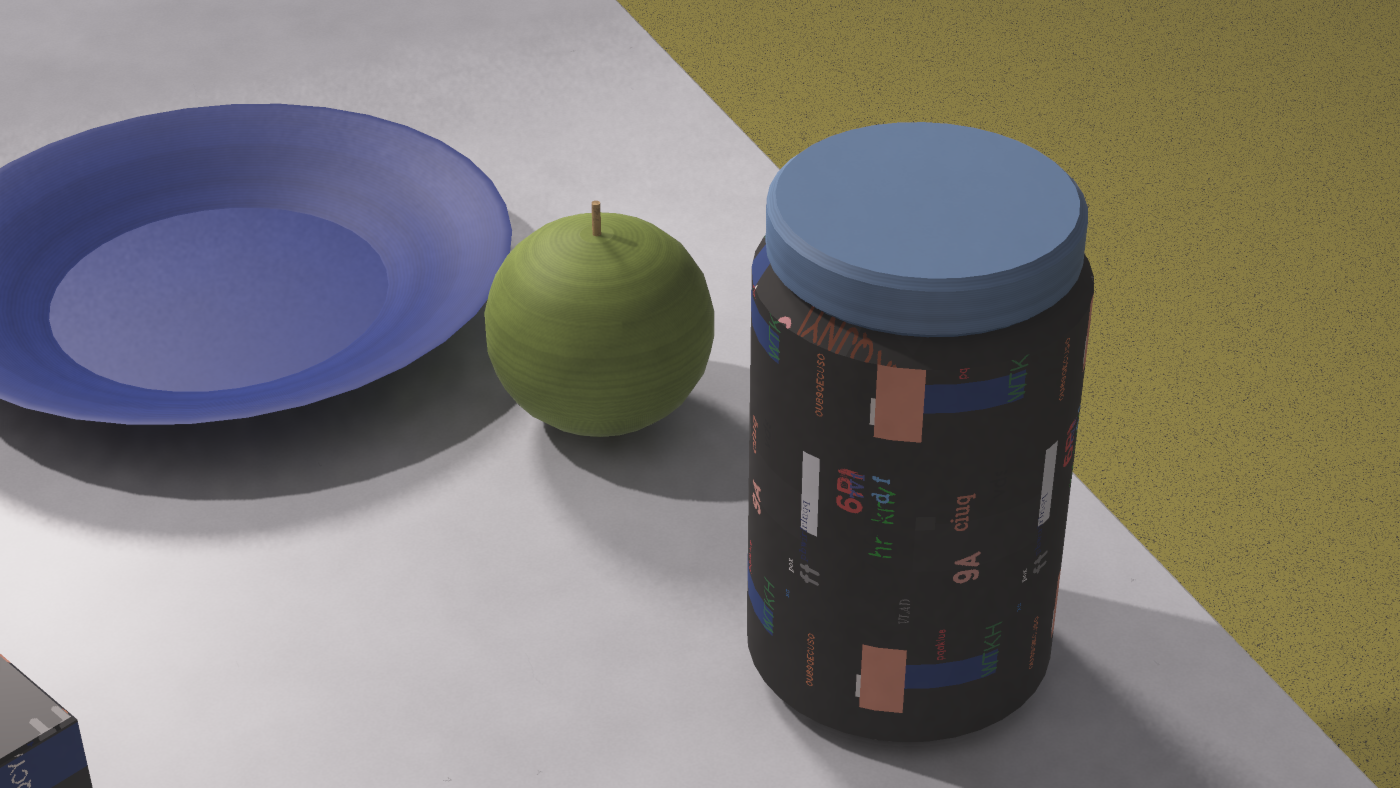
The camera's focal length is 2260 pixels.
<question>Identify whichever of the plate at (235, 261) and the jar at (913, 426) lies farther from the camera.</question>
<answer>the plate</answer>
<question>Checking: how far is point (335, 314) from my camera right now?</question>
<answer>~70.3 centimetres</answer>
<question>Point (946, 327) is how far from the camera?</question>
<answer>~48.0 centimetres</answer>
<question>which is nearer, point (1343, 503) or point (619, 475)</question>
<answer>point (619, 475)</answer>
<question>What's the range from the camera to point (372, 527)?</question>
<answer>~62.4 centimetres</answer>
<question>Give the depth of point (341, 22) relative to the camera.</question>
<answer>~87.5 centimetres</answer>
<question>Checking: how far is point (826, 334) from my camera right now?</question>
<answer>~49.0 centimetres</answer>
